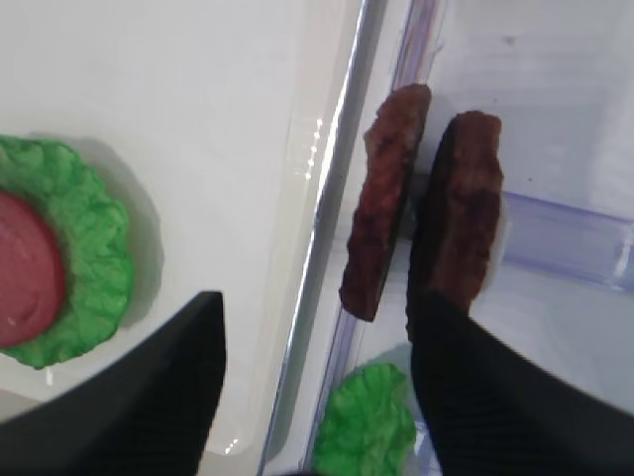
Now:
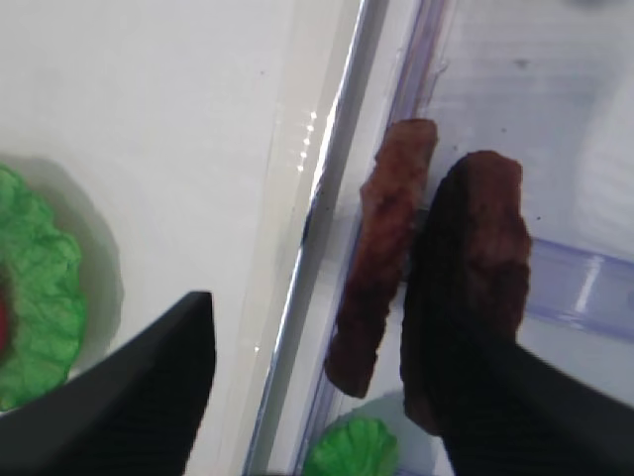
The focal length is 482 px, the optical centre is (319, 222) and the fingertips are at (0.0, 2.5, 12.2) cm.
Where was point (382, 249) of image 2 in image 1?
[382, 181]
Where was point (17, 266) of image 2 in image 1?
[73, 231]
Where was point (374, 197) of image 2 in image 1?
[375, 140]
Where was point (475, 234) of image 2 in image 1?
[456, 171]
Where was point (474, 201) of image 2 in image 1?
[457, 147]
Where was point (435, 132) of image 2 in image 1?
[429, 93]
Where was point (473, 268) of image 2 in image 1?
[453, 197]
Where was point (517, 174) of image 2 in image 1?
[496, 126]
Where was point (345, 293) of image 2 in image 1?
[354, 222]
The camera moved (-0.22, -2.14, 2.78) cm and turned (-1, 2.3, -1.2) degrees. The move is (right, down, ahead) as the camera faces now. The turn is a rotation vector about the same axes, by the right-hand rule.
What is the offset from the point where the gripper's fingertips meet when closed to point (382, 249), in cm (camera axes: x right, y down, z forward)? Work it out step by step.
In image 1: (382, 181)
Lens distortion: small
With the camera's turn undone = (382, 181) rotated by (1, -2.3, 1.2) degrees = (363, 174)
Disparity in y = 174 − 249 = -75 px
Pixels from centre = 174 − 222 = -48 px
Depth = (focal length × move down − pixels from centre × move ahead) ÷ disparity = (482 × (-2.14) − (-48) × 2.78) ÷ (-75) = (-1031.48 − (-133.44)) ÷ (-75) = -898.04 ÷ (-75) = 12.0 cm
Right of the camera = (x − centre x) × depth ÷ focal length = (382 − 319) × 12.0 ÷ 482 = 1.6 cm
Down from the camera = (y − centre y) × depth ÷ focal length = (249 − 222) × 12.0 ÷ 482 = 0.7 cm
Offset = (right, down, depth) − fingertips = (1.6, 0.7, 12.0) − (0.0, 2.5, 12.2) = (1.6, -1.8, -0.2) cm
Is that point where the fingertips would close? no
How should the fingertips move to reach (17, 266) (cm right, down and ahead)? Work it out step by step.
In image 1: (73, 231)
Lens distortion: small
With the camera's turn undone = (73, 231) rotated by (1, -2.3, 1.2) degrees = (48, 217)
Disparity in y = 217 − 266 = -49 px
Pixels from centre = 217 − 222 = -5 px
Depth = (focal length × move down − pixels from centre × move ahead) ÷ disparity = (482 × (-2.14) − (-5) × 2.78) ÷ (-49) = (-1031.48 − (-13.9)) ÷ (-49) = -1017.58 ÷ (-49) = 20.8 cm
Right of the camera = (x − centre x) × depth ÷ focal length = (17 − 319) × 20.8 ÷ 482 = -13.0 cm
Down from the camera = (y − centre y) × depth ÷ focal length = (266 − 222) × 20.8 ÷ 482 = 1.9 cm
Offset = (right, down, depth) − fingertips = (-13.0, 1.9, 20.8) − (0.0, 2.5, 12.2) = (-13.0, -0.6, 8.6) cm
Is that point where the fingertips would close? no
